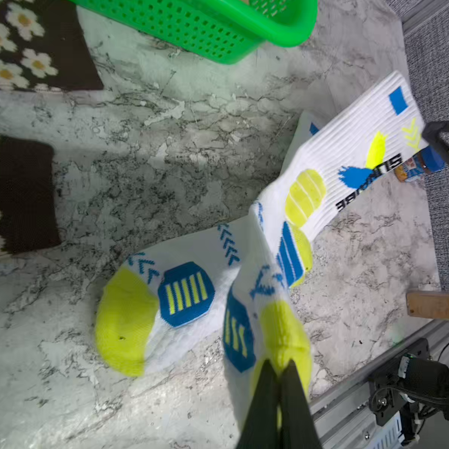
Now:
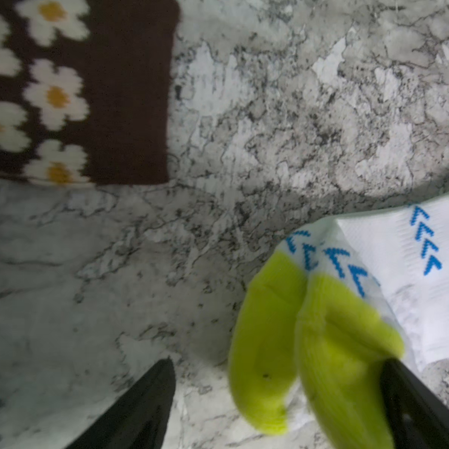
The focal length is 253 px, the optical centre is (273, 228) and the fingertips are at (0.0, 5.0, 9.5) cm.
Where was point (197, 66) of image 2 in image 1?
[70, 176]
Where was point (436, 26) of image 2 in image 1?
[224, 125]
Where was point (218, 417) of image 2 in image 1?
[121, 380]
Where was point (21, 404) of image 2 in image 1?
out of view
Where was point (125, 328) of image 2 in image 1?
[44, 337]
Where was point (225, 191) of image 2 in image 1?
[101, 241]
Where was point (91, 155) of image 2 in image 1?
[7, 238]
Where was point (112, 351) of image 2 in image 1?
[36, 353]
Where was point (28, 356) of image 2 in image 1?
out of view
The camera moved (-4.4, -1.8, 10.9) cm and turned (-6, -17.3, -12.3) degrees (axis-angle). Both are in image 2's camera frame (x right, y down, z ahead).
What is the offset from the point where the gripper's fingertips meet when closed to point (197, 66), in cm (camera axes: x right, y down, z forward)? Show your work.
Match in image 1: (70, 176)
Lens distortion: small
With the camera's turn undone = (70, 176) rotated by (6, 17.3, 12.3) degrees = (184, 129)
Shift in y = 129 - 66 = 63 px
Pixels from centre = 129 - 228 = -99 px
Depth = (focal length * move down - pixels from centre * move ahead) / shift = (253 * (-1.8) - (-99) * 10.9) / 63 = (-455.4 - (-1079.1)) / 63 = 623.7 / 63 = 9.9 cm
Right of the camera: about -3.0 cm
Down from the camera: about -6.0 cm
From the fingertips = (right, down, depth) - fingertips = (-3.0, -6.0, 9.9) - (0.0, 5.0, 9.5) = (-3.0, -11.0, 0.4) cm
Between the fingers? no
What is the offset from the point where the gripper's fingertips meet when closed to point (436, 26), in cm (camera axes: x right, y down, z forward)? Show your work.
Match in image 1: (224, 125)
Lens distortion: small
With the camera's turn undone = (224, 125) rotated by (6, 17.3, 12.3) degrees = (327, 92)
Shift in x = 327 - 436 = -109 px
Pixels from centre = 327 - 273 = 54 px
Depth = (focal length * move right - pixels from centre * move ahead) / shift = (253 * (-4.4) - 54 * 10.9) / (-109) = (-1113.2 - 588.6) / (-109) = -1701.8 / (-109) = 15.6 cm
Right of the camera: about 10.1 cm
Down from the camera: about -11.7 cm
From the fingertips = (right, down, depth) - fingertips = (10.1, -11.7, 15.6) - (0.0, 5.0, 9.5) = (10.1, -16.7, 6.1) cm
Between the fingers? no
